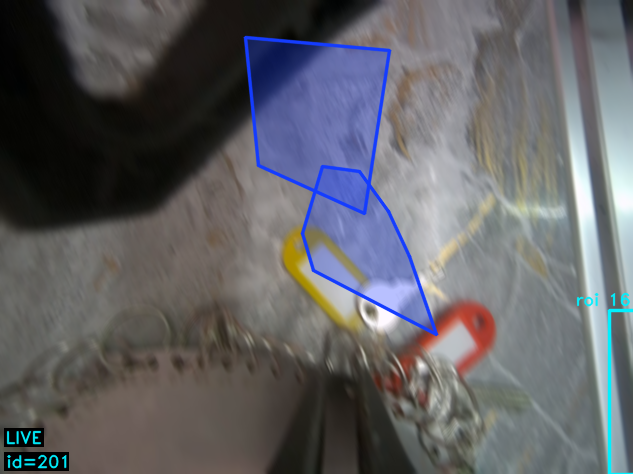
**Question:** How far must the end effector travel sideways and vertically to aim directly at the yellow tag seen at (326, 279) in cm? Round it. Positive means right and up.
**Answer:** 0, 2

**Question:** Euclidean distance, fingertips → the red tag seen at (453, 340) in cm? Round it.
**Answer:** 5

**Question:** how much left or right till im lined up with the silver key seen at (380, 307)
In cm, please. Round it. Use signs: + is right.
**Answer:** 2

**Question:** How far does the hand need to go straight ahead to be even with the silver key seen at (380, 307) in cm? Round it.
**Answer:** 3

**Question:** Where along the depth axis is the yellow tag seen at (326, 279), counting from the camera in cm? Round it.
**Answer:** 12

